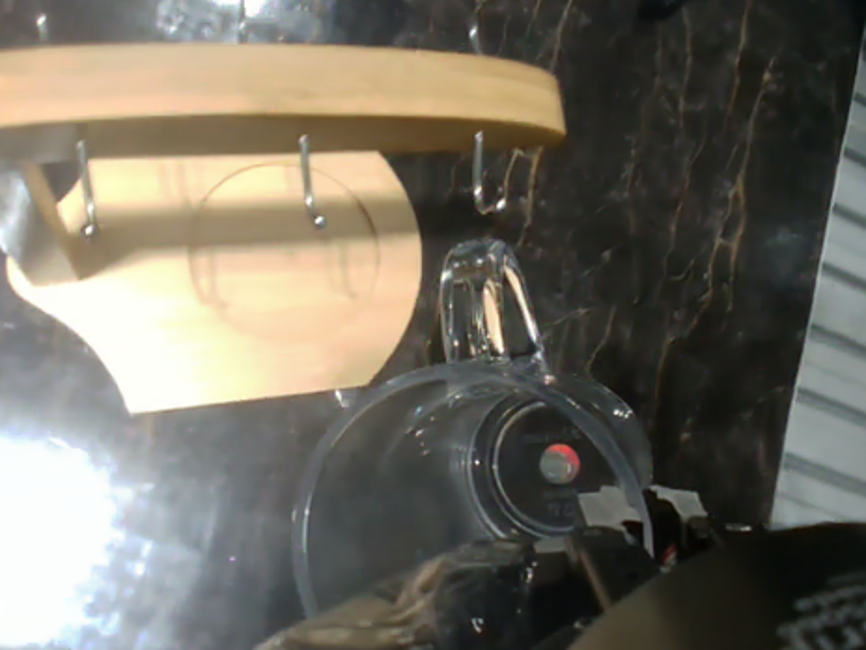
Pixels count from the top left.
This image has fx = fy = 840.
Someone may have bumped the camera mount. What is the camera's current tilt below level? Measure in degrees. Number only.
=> 71
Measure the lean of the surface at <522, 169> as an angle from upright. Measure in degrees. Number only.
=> 90
